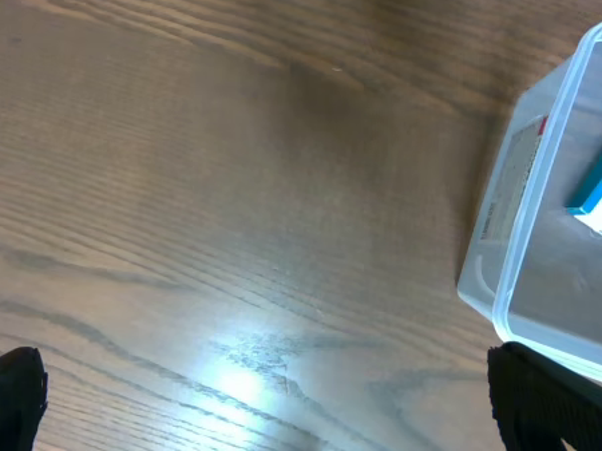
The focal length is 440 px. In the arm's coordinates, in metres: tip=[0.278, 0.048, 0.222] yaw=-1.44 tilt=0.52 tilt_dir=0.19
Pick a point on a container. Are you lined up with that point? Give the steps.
Container: pixel (547, 283)
Going straight down, the gripper lands at: (291, 274)
Error right in the image ≈ 0.189 m
Error up in the image ≈ -0.005 m
Image right, in the arm's axes = (cos(yaw), sin(yaw)) = (cos(-1.44), sin(-1.44)) = (0.130, -0.991)
Image up, in the arm's axes = (-sin(yaw), cos(yaw)) = (0.991, 0.130)
Move = error right × image right + error up × image up = 0.189 × (0.130, -0.991) + (-0.005) × (0.991, 0.130) = (0.020, -0.188) m
Target = tip + move = (0.278, 0.048) + (0.020, -0.188) = (0.298, -0.140) m
Length of the move = √(0.020² + (-0.188)²) = 0.189 m
Lined up (within 0.02 m)? 0.189 ≥ 0.02, so no
